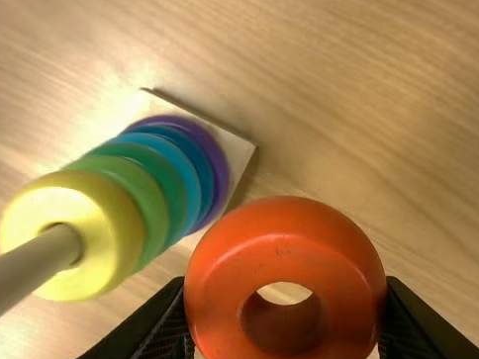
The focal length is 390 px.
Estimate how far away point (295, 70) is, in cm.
25.8
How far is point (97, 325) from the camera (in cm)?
29.2
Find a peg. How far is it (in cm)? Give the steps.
Position in the image: (25, 271)
Endpoints: (4, 253), (32, 291)
Size in pixels = √((32 − 4)² + (291 − 253)²) = 47 px
Actual size ≈ 1.3 cm
Distance = focal length × actual size ÷ size in pixels = 390 × 1.3 ÷ 47 = 10.8 cm
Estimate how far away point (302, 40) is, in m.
0.26
